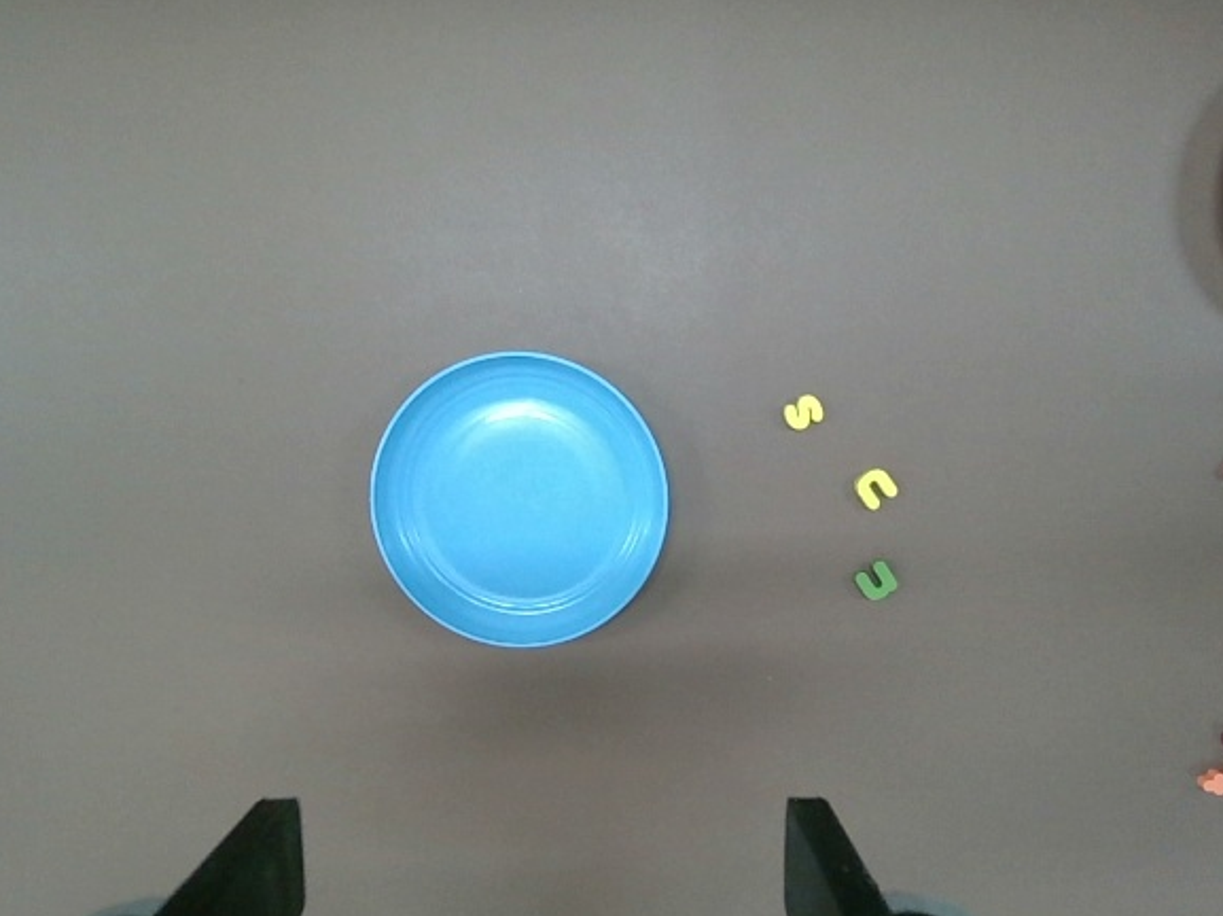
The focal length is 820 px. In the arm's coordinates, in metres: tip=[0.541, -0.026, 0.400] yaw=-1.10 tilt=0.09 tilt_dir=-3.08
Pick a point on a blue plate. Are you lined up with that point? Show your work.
Blue plate: at (518, 484)
Spot straight below the gripper: (604, 496)
Error right in the image ≈ -0.059 m
Error up in the image ≈ 0.010 m
Image right, in the arm's axes = (cos(yaw), sin(yaw)) = (cos(-1.10), sin(-1.10)) = (0.454, -0.891)
Image up, in the arm's axes = (-sin(yaw), cos(yaw)) = (0.891, 0.454)
Move = error right × image right + error up × image up = -0.059 × (0.454, -0.891) + 0.010 × (0.891, 0.454) = (-0.018, 0.057) m
New position = tip + move = (0.541, -0.026) + (-0.018, 0.057) = (0.523, 0.031) m
Length of the move = √((-0.018)² + 0.057²) = 0.060 m
Lined up (within 0.02 m)? 0.060 ≥ 0.02, so no
